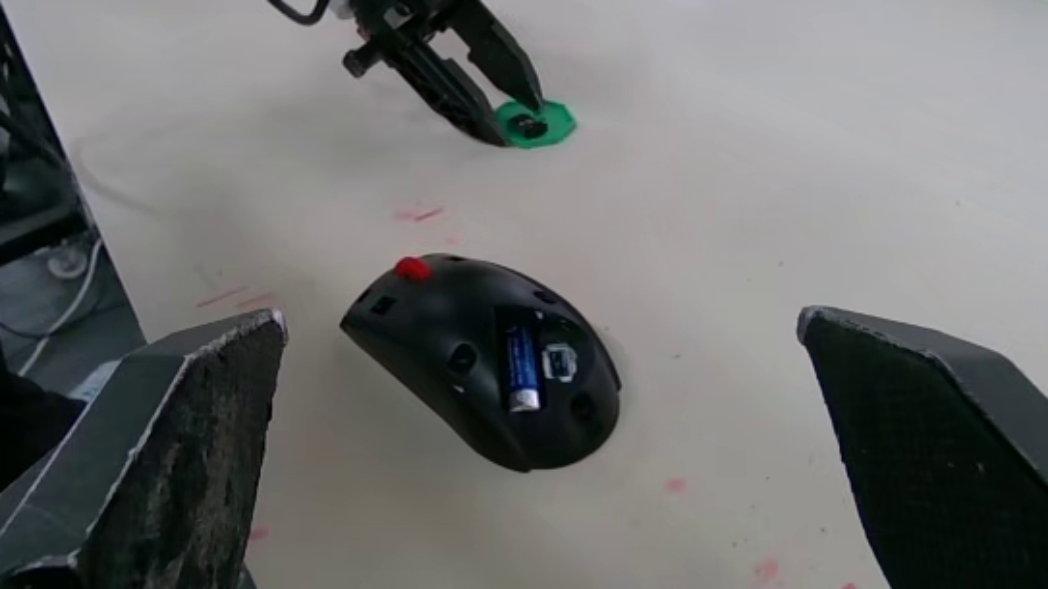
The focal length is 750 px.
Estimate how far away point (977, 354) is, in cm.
7.5
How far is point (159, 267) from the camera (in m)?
0.336
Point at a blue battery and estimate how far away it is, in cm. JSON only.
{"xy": [522, 354], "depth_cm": 24.8}
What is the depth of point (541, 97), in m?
0.410
